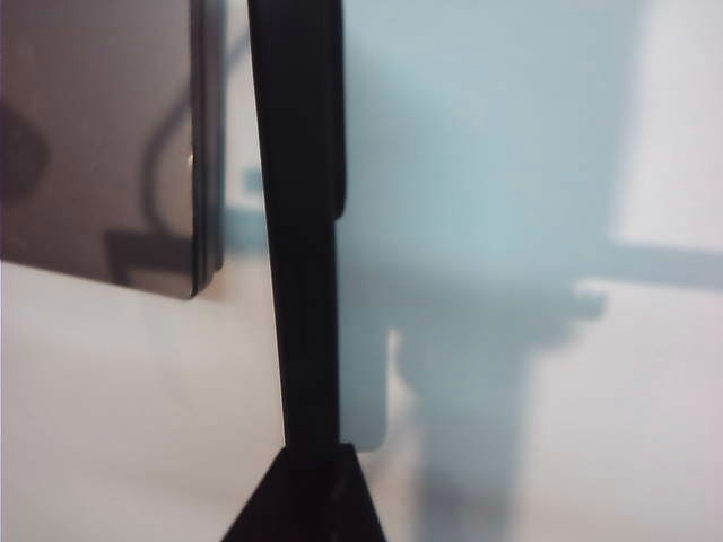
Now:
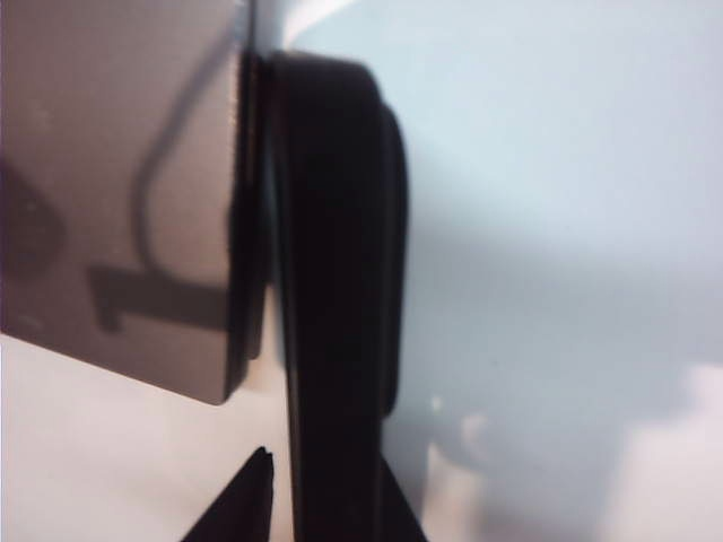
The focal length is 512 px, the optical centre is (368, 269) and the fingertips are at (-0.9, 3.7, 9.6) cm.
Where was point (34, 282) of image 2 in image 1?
[18, 205]
